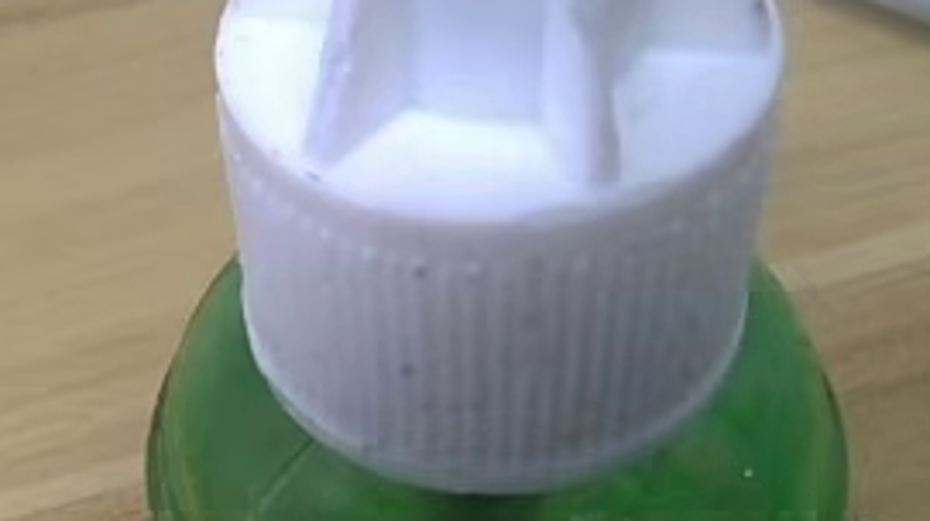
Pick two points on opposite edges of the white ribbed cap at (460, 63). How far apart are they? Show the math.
Actual span ≈ 2.5 cm
Opposite edges: (217, 63), (777, 63)
Apparent span = 777 - 217 = 560 px
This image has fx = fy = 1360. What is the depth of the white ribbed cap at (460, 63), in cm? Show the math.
Distance = focal length · actual span / apparent span = 1360 · 2.5 / 560 = 6.1 cm
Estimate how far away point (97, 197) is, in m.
0.137
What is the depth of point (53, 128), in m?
0.145
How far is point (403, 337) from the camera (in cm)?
6.1
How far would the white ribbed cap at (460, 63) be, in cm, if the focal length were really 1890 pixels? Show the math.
Distance = focal length · actual span / apparent span = 1890 · 2.5 / 560 = 8.4 cm
